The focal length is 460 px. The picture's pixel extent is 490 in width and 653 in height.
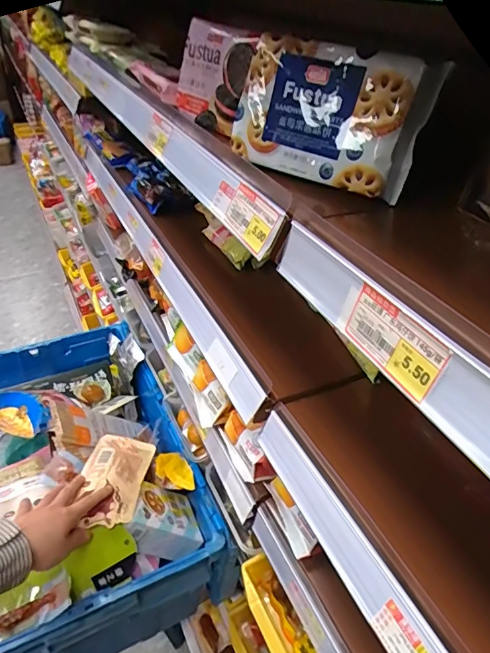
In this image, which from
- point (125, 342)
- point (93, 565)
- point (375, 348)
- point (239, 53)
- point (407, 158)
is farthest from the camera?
point (125, 342)

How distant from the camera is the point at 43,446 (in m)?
0.802

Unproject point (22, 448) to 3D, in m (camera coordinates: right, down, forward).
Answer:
(-0.386, 0.212, 0.800)

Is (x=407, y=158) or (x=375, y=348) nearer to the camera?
(x=375, y=348)

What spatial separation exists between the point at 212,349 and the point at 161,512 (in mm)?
306

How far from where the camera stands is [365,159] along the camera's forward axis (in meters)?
0.363

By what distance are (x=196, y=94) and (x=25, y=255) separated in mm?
2180

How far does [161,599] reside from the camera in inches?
25.88

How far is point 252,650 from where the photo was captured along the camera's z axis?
0.773 metres

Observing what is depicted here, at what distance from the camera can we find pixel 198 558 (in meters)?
0.650

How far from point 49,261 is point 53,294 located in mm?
564

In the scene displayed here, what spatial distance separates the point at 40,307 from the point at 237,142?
1.977m

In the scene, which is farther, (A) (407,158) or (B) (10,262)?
(B) (10,262)

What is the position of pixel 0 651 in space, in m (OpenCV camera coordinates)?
(-0.295, 0.392, 0.555)

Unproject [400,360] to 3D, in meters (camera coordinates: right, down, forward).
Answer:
(0.088, 0.019, 0.260)

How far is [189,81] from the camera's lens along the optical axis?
1.711 ft

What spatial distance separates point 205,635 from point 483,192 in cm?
110.5

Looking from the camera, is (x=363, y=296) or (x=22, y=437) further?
(x=22, y=437)

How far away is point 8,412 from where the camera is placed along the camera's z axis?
0.798 meters

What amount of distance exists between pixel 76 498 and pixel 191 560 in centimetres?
18.3

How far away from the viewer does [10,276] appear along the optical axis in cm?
230.3

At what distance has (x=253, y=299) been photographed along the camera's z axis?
2.160ft

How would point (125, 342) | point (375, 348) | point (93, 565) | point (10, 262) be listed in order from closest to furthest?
point (375, 348) < point (93, 565) < point (125, 342) < point (10, 262)
